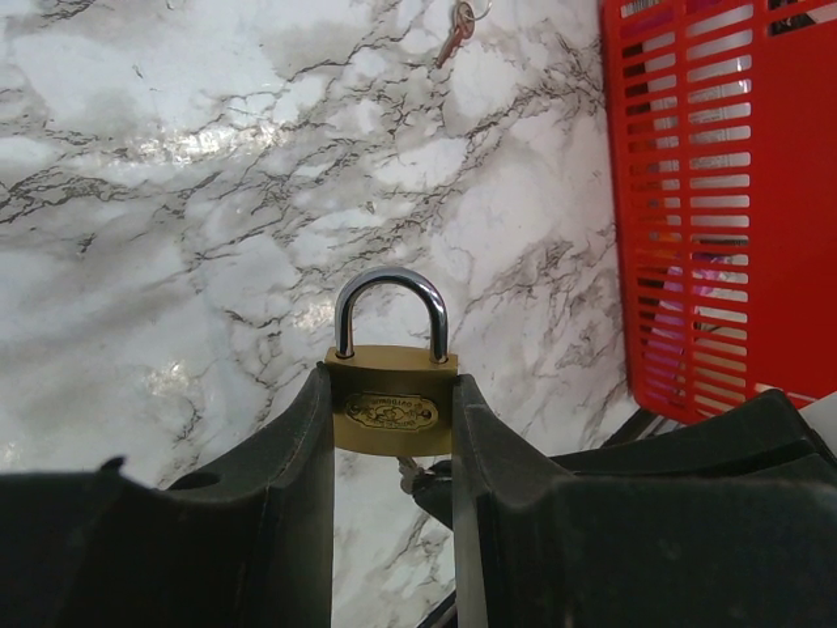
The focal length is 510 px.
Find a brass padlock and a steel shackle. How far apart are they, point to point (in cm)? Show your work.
Brass padlock: at (390, 391), depth ~ 12.6 cm
Steel shackle: at (396, 275), depth ~ 13.0 cm
Offset across the image ~ 2.9 cm
Depth offset = 13.0 - 12.6 = 0.4 cm
Straight-line distance = sqrt(offset across the image**2 + depth offset**2) = sqrt(2.9**2 + 0.4**2) = 2.9 cm
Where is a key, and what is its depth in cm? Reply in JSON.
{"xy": [458, 35], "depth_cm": 30.0}
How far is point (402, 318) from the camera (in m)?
0.30
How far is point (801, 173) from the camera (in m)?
0.33
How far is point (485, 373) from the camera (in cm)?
35.8
